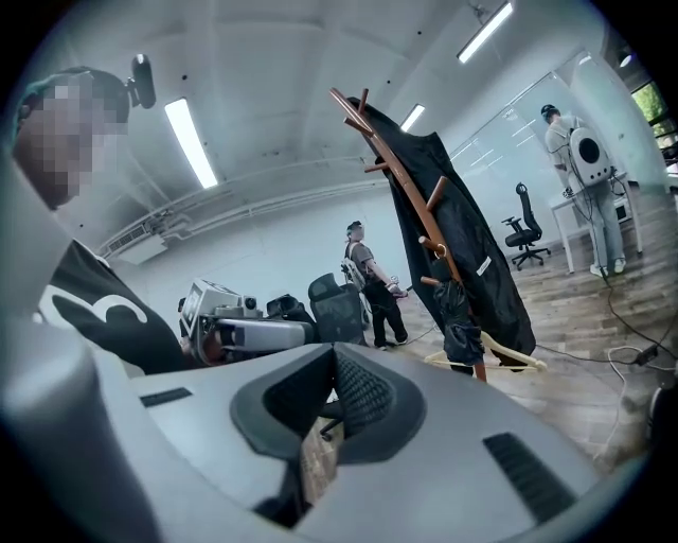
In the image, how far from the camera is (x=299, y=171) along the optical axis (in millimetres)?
3123

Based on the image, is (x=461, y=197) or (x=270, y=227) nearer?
(x=461, y=197)

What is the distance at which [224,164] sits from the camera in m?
2.23

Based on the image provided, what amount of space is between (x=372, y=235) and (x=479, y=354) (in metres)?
3.64

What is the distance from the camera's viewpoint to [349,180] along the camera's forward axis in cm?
355.1

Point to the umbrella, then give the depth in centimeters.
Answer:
(463, 319), 32.4 centimeters

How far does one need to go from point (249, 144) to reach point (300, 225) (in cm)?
181.7

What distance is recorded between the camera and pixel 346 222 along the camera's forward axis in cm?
361.6

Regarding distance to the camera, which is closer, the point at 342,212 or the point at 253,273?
the point at 253,273

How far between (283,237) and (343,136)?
8.488 ft

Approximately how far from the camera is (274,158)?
2.78m

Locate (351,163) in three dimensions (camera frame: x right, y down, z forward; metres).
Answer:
(0.288, -2.650, 3.624)

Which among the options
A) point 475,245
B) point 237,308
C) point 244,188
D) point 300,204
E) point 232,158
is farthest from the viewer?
point 300,204

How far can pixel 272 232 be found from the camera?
302.2 centimetres

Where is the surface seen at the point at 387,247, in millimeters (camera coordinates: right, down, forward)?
(1168, -517, 3833)

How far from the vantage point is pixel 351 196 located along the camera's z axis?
12.163ft

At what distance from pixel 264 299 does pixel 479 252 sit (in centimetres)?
314.1

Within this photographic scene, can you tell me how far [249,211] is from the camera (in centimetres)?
264.3
